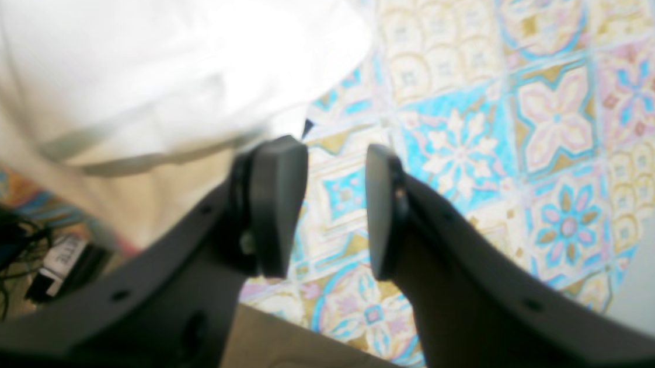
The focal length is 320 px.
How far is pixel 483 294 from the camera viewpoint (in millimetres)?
58

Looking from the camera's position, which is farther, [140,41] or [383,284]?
[383,284]

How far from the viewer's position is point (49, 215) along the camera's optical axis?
16.9 cm

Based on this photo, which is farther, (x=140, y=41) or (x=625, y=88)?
(x=625, y=88)

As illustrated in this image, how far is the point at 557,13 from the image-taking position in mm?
239

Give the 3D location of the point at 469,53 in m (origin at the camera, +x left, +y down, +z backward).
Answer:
(-0.099, -0.091, -0.224)

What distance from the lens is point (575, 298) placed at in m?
0.28

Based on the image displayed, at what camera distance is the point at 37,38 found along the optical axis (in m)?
0.16

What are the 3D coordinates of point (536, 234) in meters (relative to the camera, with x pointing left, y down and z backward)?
(-0.167, 0.041, -0.257)

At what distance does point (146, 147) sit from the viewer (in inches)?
6.86

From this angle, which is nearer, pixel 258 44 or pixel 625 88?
pixel 258 44

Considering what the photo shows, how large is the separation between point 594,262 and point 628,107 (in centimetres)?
13.5

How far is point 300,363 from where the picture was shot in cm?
21.7

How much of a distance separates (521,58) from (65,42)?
0.947 feet

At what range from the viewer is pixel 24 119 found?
0.16m

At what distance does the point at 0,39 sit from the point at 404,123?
0.746ft

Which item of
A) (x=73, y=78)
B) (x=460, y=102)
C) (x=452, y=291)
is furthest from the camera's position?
(x=460, y=102)

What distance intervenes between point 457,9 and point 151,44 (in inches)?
7.68

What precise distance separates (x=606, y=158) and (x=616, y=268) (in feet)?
0.34

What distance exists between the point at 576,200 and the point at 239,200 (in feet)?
0.95

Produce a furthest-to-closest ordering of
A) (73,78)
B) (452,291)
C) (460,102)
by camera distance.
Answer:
(460,102), (73,78), (452,291)

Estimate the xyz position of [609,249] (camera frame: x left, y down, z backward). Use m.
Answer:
(-0.249, 0.058, -0.282)

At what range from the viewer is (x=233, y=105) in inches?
7.31
